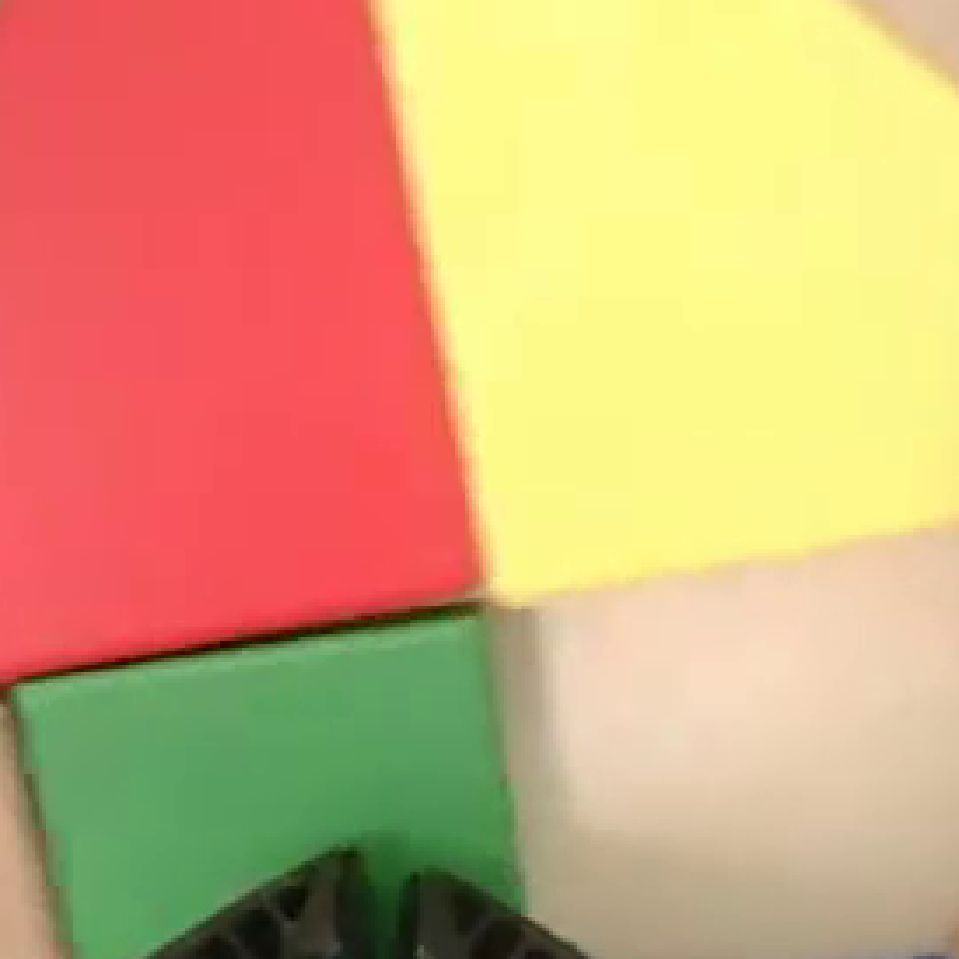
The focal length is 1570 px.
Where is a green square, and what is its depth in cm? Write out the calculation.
Pixel: (190, 775)
Edges: (46, 840), (501, 757)
Span in pixels = sqrt((501 - 46)^2 + (840 - 757)^2) = 463 px
True span ≈ 3.5 cm
Distance from the camera = focal length * true span / span in pixels = 1570 * 3.5 / 463 = 11.9 cm
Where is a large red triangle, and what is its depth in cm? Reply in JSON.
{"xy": [103, 407], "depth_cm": 11.1}
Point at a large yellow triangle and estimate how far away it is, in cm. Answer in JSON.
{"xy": [771, 302], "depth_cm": 11.4}
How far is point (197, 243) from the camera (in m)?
0.110
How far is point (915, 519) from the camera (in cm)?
11.9
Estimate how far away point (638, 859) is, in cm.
13.1
